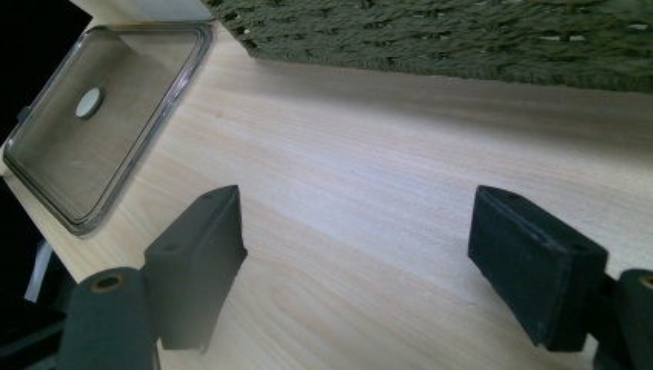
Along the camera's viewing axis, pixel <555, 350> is 7 cm out.
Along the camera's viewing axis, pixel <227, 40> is 27 cm out.
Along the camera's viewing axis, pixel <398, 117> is 16 cm out.
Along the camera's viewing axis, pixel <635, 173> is 11 cm out.
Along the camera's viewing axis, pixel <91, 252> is 24 cm out.
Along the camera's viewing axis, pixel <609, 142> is 11 cm out.
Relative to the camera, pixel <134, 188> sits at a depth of 25 cm.
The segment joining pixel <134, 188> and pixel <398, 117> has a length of 20 cm.
